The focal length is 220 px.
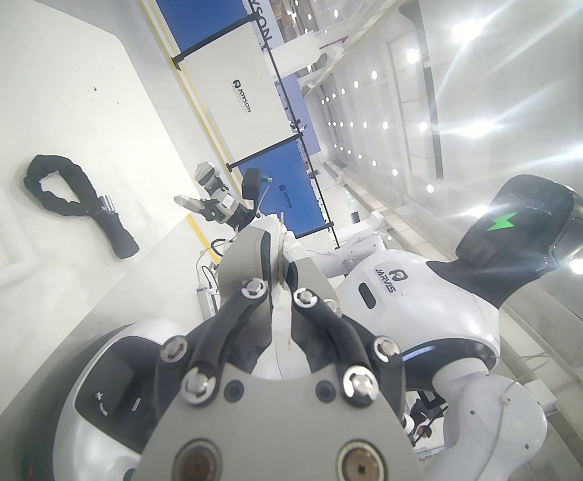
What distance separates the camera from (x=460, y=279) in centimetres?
43.0

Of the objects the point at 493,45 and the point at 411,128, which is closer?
the point at 493,45

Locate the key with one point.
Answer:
(282, 225)

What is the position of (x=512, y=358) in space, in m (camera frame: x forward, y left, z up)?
(3.168, -3.694, -1.907)

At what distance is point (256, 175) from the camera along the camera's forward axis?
421 mm

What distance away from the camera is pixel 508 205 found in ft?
1.35

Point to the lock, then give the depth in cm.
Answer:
[78,205], 36.7 cm

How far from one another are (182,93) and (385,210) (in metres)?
5.73

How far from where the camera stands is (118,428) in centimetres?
58.2

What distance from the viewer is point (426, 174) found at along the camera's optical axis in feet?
16.86

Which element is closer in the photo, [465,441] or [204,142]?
[465,441]

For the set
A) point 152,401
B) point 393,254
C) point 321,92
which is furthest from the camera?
point 321,92

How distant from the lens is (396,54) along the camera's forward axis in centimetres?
467.2

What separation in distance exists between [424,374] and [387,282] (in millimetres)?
175

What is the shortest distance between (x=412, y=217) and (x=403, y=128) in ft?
7.51

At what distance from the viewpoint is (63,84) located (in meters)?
0.42

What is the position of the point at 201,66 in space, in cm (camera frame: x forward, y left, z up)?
(267.0, 104.4, 222.0)

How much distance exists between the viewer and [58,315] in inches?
12.05

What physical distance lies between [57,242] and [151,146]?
452 millimetres
